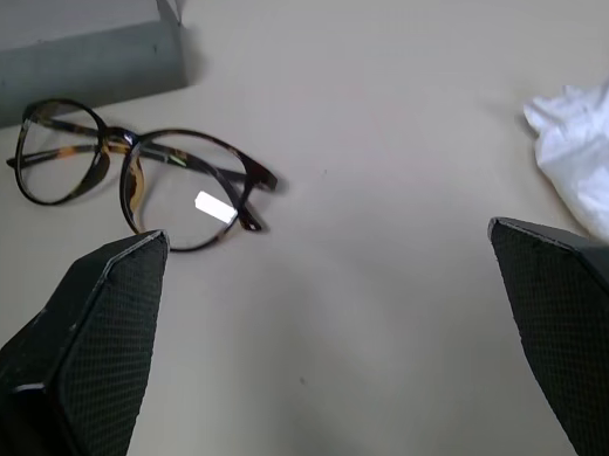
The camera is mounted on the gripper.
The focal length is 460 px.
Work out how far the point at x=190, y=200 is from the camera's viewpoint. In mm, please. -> 194 mm
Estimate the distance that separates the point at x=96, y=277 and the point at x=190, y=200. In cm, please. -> 12.9 cm
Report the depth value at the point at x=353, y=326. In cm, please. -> 15.3 cm
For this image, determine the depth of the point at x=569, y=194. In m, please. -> 0.180 m
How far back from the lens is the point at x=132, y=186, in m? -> 0.195 m
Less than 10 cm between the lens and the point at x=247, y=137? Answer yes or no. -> no
